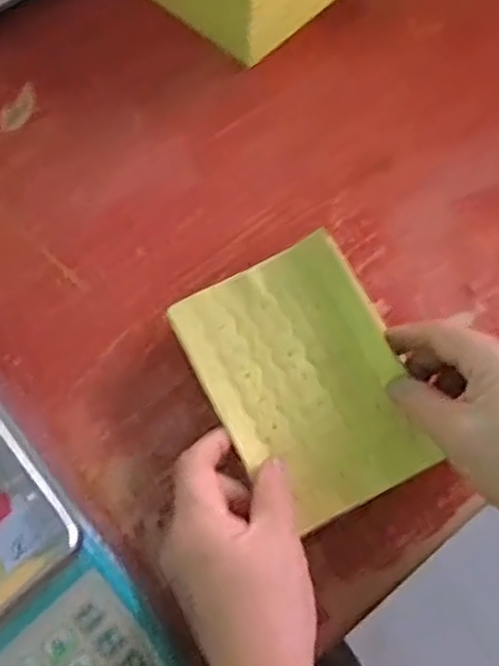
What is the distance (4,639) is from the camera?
0.345 metres

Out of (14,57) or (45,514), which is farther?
(14,57)

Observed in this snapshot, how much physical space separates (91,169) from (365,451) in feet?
0.966

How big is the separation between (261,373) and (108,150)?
0.741 ft

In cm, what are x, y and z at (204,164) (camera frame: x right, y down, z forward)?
(-3.4, -12.9, 51.3)

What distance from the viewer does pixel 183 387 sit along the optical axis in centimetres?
46.2

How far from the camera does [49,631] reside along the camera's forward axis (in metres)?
0.352

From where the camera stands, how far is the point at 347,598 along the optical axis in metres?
0.422

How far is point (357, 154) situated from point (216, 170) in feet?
0.356

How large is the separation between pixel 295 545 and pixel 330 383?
10.5 centimetres

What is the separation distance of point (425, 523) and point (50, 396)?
0.811ft

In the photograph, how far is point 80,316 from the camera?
19.07 inches

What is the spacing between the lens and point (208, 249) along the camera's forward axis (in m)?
0.500

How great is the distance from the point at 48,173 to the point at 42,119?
0.186 ft

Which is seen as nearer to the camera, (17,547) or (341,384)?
(17,547)

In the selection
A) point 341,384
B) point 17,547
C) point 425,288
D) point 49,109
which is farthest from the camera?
point 49,109

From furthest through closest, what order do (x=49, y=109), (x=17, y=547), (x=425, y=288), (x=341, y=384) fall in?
(x=49, y=109) → (x=425, y=288) → (x=341, y=384) → (x=17, y=547)

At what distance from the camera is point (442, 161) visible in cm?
52.1

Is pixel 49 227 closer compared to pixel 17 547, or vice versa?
pixel 17 547

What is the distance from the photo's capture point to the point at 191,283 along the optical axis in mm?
493

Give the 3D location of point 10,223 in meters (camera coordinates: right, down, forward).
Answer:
(-0.182, -0.083, 0.509)

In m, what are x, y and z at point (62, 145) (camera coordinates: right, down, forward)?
(-0.151, -0.152, 0.535)

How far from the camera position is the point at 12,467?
1.149ft
